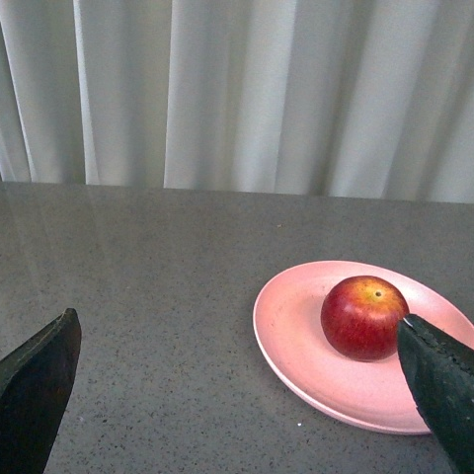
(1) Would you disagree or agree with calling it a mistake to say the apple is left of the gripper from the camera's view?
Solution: agree
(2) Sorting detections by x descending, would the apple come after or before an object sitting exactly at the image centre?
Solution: before
